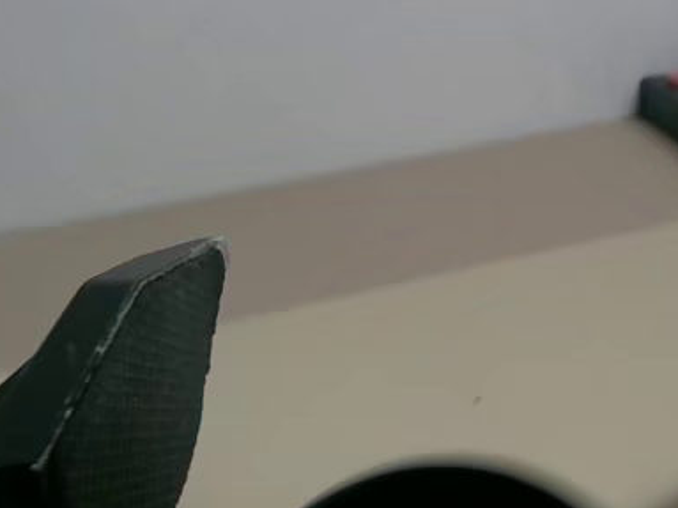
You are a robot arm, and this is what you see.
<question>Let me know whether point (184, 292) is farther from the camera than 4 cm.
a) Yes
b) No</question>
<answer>a) Yes</answer>
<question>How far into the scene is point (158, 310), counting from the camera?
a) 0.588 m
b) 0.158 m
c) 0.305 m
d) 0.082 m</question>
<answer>d) 0.082 m</answer>
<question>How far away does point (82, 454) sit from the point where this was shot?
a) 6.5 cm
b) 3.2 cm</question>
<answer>a) 6.5 cm</answer>
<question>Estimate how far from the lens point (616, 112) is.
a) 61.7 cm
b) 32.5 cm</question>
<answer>a) 61.7 cm</answer>
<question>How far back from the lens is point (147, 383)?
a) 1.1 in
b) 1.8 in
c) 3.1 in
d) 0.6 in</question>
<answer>c) 3.1 in</answer>
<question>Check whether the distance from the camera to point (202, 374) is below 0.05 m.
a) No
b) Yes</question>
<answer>a) No</answer>
